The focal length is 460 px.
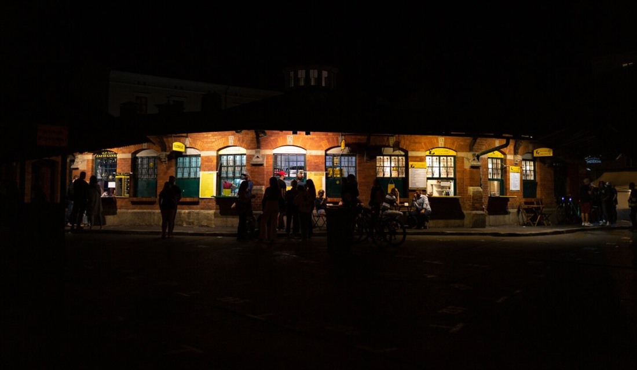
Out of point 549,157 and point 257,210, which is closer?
point 257,210

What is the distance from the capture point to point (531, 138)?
2148cm

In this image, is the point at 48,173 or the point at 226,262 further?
the point at 48,173

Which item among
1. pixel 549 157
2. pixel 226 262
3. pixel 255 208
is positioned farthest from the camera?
pixel 549 157

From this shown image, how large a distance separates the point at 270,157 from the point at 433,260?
10.8 metres

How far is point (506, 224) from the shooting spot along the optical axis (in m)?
21.4

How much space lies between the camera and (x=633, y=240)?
14.6 meters

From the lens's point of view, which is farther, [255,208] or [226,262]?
[255,208]

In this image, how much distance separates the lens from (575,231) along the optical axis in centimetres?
1900

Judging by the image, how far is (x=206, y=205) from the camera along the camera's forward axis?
19.8 metres

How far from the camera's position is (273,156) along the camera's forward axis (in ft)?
63.5

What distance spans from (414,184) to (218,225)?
847 centimetres

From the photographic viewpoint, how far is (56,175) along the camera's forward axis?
24.0m

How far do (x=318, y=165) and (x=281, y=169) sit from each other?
1.56 meters

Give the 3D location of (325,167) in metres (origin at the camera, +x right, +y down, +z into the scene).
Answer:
(0.28, -0.75, 19.39)

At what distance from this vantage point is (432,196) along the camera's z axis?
1994 cm

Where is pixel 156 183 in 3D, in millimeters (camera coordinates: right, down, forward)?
(-7173, -77, 20562)

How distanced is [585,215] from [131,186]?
68.0ft

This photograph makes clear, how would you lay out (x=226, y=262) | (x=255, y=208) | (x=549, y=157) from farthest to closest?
(x=549, y=157) > (x=255, y=208) > (x=226, y=262)

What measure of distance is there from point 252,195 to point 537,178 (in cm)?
1442

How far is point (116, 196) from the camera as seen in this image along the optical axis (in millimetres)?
20750

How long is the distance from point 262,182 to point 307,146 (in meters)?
2.39

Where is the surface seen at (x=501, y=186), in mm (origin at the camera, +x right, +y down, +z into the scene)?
(8579, 81, 21719)
